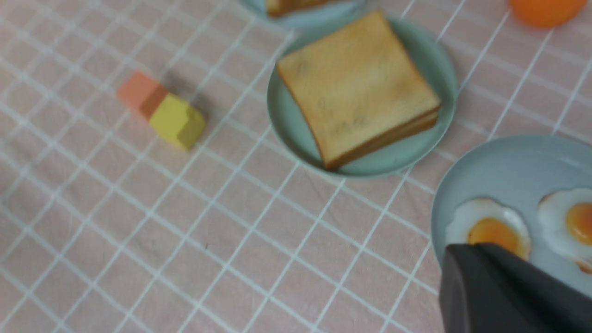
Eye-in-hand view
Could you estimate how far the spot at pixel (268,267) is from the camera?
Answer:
37.7cm
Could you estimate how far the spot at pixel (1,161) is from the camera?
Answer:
45.1cm
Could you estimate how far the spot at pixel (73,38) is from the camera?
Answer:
50.6cm
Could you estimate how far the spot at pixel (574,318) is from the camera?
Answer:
7.4cm
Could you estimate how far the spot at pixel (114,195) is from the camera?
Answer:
42.2cm
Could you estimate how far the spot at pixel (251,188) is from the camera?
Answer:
41.0cm
